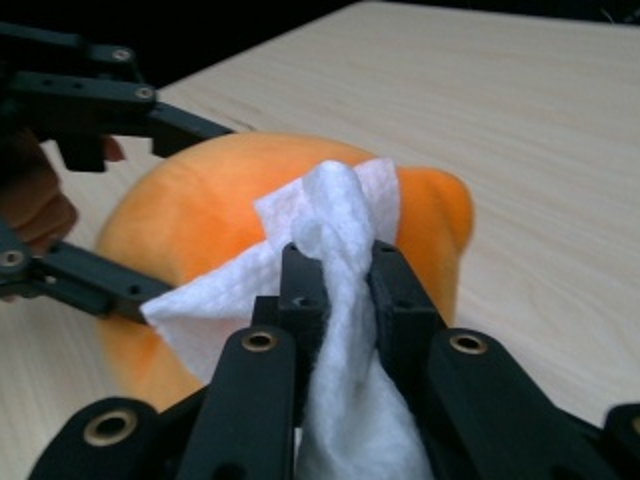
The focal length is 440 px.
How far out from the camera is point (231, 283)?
9.9cm

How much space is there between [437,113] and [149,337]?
32.0cm

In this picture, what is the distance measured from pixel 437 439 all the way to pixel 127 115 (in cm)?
15.3

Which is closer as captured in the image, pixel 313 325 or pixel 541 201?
pixel 313 325

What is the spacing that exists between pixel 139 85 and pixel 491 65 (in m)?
0.36

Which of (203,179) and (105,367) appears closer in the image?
(203,179)

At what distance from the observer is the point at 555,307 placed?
212mm

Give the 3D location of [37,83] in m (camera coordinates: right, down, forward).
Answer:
(-0.103, -0.057, 0.151)

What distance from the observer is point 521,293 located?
221mm

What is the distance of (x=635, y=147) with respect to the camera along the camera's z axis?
11.58 inches

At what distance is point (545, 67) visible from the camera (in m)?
0.40

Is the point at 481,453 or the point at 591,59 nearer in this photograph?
the point at 481,453

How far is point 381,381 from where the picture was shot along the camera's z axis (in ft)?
0.25

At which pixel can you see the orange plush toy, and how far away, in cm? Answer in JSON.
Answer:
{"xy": [221, 201], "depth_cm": 11.9}

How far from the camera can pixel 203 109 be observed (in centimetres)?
45.5

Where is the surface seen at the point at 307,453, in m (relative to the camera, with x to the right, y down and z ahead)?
(-0.002, 0.031, 0.064)

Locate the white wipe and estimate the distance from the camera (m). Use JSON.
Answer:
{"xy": [335, 253], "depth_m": 0.091}

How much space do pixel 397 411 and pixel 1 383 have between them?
24.7 centimetres

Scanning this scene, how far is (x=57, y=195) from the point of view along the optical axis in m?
0.19
